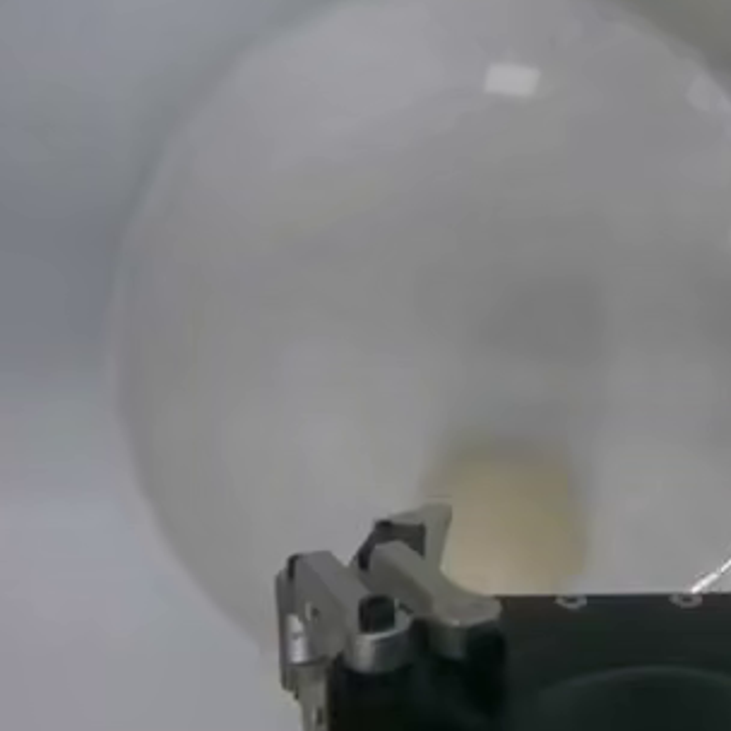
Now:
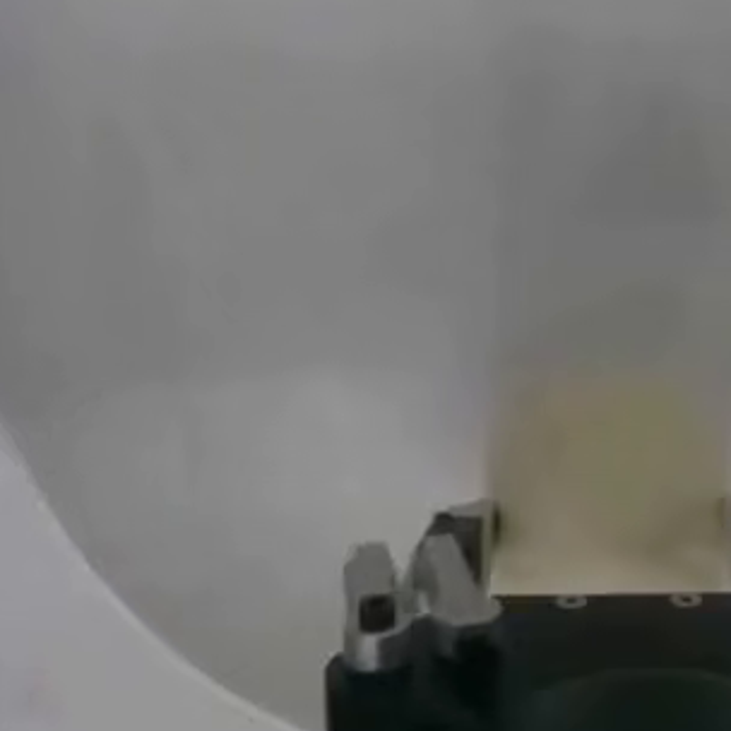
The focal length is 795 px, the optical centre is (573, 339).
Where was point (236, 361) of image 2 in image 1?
[265, 424]
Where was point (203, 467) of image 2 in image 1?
[233, 490]
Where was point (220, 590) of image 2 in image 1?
[230, 573]
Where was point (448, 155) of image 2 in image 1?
[418, 308]
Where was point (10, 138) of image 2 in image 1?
[149, 272]
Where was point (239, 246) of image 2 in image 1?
[279, 351]
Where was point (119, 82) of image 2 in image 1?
[221, 245]
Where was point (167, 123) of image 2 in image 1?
[246, 272]
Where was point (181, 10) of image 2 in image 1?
[266, 207]
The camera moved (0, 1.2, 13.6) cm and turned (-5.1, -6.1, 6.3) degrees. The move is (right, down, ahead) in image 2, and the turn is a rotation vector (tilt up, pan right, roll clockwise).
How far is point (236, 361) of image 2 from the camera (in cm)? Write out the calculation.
Match in image 1: (265, 424)
Lens distortion: small
With the camera's turn undone = (265, 424) rotated by (5.1, 6.1, -6.3) degrees = (367, 379)
Shift in x = 367 − 236 = 131 px
Pixels from centre = 367 − 573 = -206 px
Depth = (focal length × move right − pixels from centre × move ahead) / shift = (795 × 0 − (-206) × 13.6) / 131 = (0 − (-2801.6)) / 131 = 2801.6 / 131 = 21.4 cm
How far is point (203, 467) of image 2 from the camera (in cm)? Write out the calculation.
Match in image 1: (233, 490)
Lens distortion: small
With the camera's turn undone = (233, 490) rotated by (5.1, 6.1, -6.3) degrees = (347, 443)
Shift in x = 347 − 203 = 144 px
Pixels from centre = 347 − 573 = -226 px
Depth = (focal length × move right − pixels from centre × move ahead) / shift = (795 × 0 − (-226) × 13.6) / 144 = (0 − (-3073.6)) / 144 = 3073.6 / 144 = 21.3 cm
